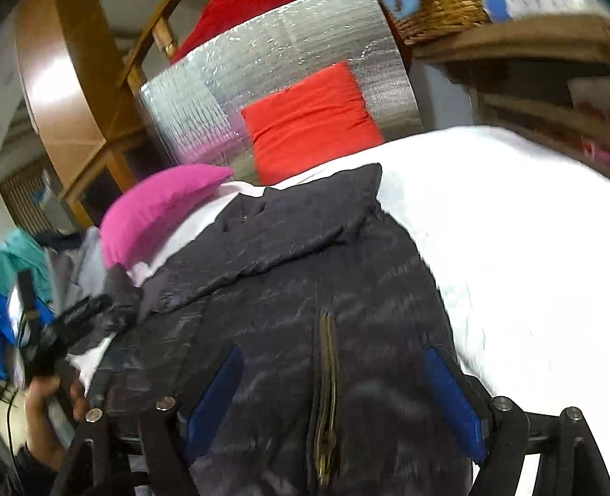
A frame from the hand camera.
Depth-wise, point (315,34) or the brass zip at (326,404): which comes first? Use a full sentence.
Between point (315,34) and the brass zip at (326,404), the one that comes first in depth is the brass zip at (326,404).
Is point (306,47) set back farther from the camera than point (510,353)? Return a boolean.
True
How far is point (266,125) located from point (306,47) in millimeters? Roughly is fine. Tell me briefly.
Straight-line distance, point (266,125) to point (306,47): 323 mm.
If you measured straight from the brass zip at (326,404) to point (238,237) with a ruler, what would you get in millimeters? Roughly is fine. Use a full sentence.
The actual distance between the brass zip at (326,404) and point (238,237) is close to 298 mm.
